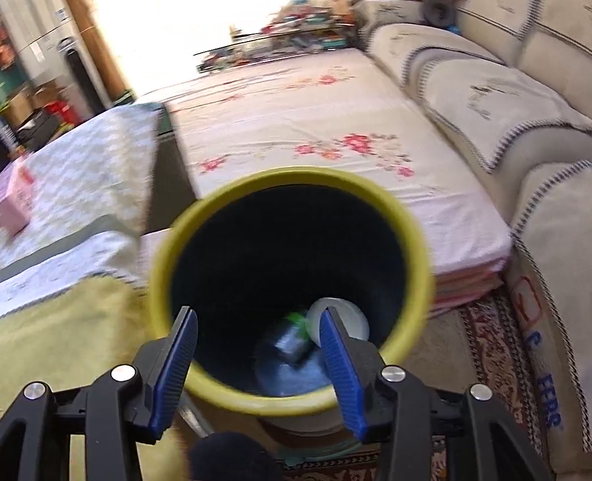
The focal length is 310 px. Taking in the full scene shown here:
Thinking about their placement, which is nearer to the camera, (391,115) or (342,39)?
(391,115)

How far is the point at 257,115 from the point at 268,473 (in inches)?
56.49

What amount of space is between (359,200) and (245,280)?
164 mm

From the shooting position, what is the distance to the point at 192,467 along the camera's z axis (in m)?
0.282

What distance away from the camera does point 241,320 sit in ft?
1.235

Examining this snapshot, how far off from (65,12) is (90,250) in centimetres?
266.7

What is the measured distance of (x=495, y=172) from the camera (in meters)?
0.751

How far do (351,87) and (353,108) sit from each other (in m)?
0.267

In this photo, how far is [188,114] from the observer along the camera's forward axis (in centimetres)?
158.9

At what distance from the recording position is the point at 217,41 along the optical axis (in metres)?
2.181

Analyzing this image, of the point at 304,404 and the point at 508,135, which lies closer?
the point at 304,404

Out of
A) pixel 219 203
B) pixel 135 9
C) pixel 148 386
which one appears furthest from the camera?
pixel 135 9

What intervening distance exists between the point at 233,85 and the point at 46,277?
6.233 ft

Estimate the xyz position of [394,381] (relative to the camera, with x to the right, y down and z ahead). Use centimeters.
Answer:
(2.7, 3.7, 7.4)

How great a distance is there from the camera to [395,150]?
1.076 meters

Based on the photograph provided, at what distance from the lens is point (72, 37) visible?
146.8cm

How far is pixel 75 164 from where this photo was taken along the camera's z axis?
1.026 feet

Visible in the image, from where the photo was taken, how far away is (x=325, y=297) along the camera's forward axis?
401 millimetres

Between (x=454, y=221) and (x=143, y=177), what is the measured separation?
81.4 cm

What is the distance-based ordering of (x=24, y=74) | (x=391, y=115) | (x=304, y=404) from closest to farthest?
(x=304, y=404), (x=391, y=115), (x=24, y=74)

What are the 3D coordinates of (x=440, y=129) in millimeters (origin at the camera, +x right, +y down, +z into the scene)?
(617, -454, 1130)

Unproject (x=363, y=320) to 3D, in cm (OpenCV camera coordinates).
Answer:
(8.3, 9.6, 36.0)

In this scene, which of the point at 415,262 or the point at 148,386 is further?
the point at 415,262
